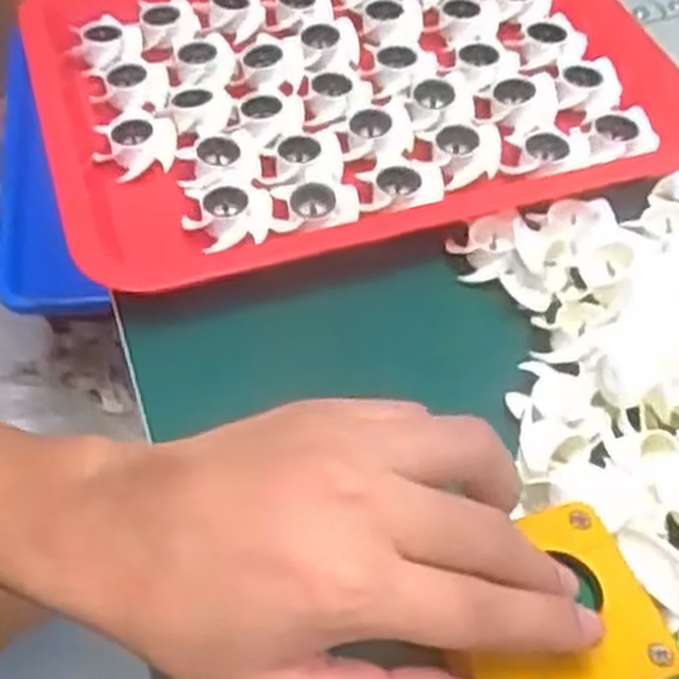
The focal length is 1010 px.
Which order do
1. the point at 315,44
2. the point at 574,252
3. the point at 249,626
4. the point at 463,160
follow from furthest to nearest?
1. the point at 315,44
2. the point at 463,160
3. the point at 574,252
4. the point at 249,626

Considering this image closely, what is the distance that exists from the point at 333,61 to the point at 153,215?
145 mm

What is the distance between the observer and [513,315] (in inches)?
18.15

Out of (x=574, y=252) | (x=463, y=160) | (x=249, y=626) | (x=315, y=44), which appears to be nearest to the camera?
(x=249, y=626)

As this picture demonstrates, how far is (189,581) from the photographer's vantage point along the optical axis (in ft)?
0.90

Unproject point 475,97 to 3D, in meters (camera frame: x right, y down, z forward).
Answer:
(0.074, -0.132, 0.556)

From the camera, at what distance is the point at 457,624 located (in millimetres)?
281

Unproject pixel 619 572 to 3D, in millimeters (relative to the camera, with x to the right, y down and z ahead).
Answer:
(95, 80, 347)

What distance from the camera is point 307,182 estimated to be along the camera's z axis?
507 millimetres

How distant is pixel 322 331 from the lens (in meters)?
0.47

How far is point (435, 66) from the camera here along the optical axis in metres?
0.56

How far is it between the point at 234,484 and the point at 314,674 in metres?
0.06

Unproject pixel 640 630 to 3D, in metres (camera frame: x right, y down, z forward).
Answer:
(0.097, 0.094, 0.329)

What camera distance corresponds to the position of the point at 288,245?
0.48 meters

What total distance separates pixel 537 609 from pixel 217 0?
0.43 metres

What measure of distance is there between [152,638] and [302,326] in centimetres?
21.6

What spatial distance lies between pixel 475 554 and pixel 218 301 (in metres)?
0.23

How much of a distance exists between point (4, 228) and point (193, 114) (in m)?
0.40

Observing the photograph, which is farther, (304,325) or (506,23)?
(506,23)

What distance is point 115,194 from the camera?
527 millimetres

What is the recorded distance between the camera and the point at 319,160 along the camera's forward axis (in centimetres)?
51.3

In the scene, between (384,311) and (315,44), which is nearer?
(384,311)

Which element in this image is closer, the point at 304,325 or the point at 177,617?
the point at 177,617
